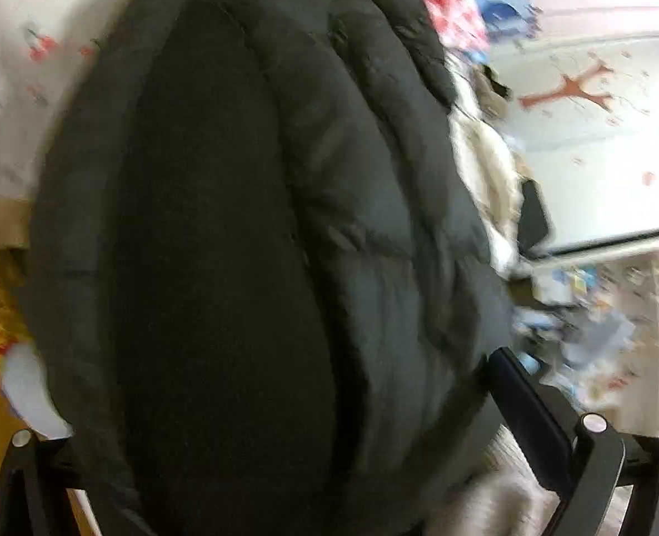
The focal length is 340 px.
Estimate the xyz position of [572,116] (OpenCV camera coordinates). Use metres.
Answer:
(1.360, -0.851, 1.425)

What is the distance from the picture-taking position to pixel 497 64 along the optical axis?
5.308ft

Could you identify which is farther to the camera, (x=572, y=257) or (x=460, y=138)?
(x=572, y=257)

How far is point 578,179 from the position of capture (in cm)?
147.1

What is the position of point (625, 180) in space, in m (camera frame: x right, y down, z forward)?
(1.624, -0.471, 1.306)

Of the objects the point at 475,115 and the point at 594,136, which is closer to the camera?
the point at 475,115

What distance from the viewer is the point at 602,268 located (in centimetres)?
163.1

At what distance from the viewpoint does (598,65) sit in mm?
1264

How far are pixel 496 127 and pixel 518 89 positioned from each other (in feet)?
2.37

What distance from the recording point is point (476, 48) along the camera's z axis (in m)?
1.07

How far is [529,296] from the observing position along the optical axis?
1675mm

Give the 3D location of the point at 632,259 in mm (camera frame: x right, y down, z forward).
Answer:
(1863, -38, 1491)

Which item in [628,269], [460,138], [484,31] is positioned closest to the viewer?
[460,138]

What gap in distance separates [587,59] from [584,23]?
11.35 inches

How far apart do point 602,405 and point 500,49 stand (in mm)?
2435

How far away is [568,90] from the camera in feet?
4.62

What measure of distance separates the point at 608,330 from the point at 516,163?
1014 millimetres

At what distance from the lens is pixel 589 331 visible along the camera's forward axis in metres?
1.07

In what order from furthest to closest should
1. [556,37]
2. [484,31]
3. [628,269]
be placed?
[628,269], [556,37], [484,31]

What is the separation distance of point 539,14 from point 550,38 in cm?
27.5

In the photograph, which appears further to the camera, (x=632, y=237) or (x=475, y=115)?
(x=632, y=237)

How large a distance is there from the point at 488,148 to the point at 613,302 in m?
1.65

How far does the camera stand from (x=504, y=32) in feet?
4.29
